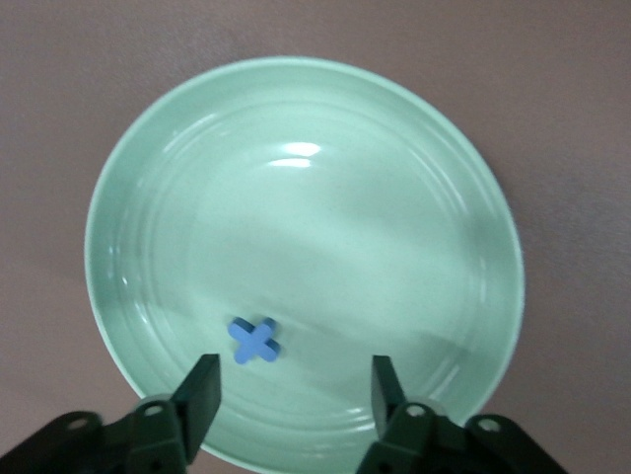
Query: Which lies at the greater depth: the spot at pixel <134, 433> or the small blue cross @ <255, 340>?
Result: small blue cross @ <255, 340>
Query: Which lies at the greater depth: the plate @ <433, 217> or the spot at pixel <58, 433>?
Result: plate @ <433, 217>
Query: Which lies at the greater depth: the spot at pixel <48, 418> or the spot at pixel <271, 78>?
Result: spot at pixel <48, 418>
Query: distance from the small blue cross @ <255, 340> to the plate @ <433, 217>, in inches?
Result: 4.2
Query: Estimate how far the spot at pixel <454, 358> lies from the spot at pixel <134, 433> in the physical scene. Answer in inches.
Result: 5.4
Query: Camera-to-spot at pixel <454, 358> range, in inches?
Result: 7.0
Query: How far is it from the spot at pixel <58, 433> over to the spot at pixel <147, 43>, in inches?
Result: 6.5
